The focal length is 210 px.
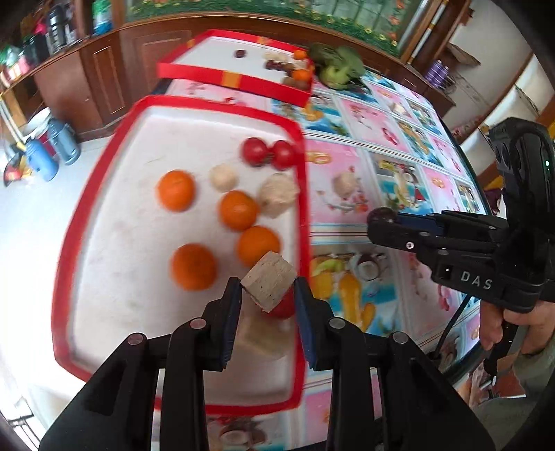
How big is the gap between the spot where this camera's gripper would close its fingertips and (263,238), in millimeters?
44

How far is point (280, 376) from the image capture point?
0.148 m

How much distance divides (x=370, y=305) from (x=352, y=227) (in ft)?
0.297

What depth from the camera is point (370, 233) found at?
0.152 meters

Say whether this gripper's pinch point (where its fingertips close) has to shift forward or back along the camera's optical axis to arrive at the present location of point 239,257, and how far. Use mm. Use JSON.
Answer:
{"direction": "forward", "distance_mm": 40}

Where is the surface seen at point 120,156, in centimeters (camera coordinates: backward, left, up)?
(-18.2, 15.9, 7.7)

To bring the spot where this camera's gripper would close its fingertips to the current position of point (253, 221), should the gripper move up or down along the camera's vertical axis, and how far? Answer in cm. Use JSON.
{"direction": "up", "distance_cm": 4.0}

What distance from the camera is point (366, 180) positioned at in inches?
10.52

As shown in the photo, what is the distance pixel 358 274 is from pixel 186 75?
14.87 inches

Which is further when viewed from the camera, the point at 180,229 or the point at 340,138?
the point at 340,138

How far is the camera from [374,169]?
28.1cm

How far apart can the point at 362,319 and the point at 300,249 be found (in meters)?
0.100

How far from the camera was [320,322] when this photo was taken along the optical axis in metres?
0.081

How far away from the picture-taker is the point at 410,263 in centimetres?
22.9

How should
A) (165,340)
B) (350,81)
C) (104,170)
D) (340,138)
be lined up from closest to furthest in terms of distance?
1. (165,340)
2. (104,170)
3. (340,138)
4. (350,81)

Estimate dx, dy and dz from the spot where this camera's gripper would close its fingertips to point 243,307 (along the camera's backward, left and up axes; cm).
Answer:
(-3.6, 1.9, -3.1)

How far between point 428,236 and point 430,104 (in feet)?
2.510

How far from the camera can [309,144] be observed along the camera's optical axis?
0.270 m

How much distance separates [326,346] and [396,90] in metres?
0.718

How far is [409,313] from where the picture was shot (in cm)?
20.0

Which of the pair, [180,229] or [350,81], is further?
[350,81]

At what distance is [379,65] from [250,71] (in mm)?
1300

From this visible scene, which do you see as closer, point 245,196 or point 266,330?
point 266,330

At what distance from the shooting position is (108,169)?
0.165m

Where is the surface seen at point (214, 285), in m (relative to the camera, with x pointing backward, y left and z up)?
(-0.167, 0.043, -0.048)

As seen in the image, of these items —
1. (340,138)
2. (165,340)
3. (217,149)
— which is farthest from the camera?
(340,138)

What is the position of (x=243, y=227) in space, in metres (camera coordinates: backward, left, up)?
(-0.175, 0.019, 0.000)
